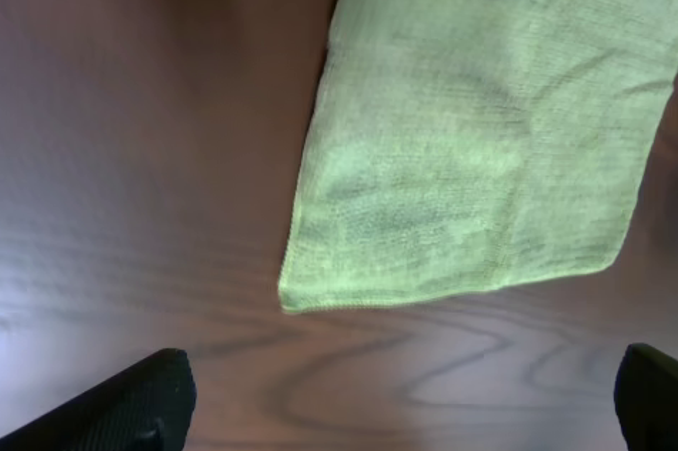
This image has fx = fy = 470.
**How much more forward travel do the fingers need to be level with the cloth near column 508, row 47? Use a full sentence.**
Moving straight along its axis, the tool tip reaches the level of the cloth near column 508, row 47 after 20.0 centimetres.

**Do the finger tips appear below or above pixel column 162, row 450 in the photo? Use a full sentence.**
In the photo, the finger tips are above pixel column 162, row 450.

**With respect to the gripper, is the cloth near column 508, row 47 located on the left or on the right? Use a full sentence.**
Relative to the end effector, the cloth near column 508, row 47 falls on the right.

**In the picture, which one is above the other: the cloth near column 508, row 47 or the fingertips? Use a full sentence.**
In the picture, the cloth near column 508, row 47 is above the fingertips.

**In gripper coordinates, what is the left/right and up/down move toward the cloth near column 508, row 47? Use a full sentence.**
To line the gripper up with the cloth near column 508, row 47 in its own frame, it should move 6.3 centimetres to the right and 3.7 centimetres up.

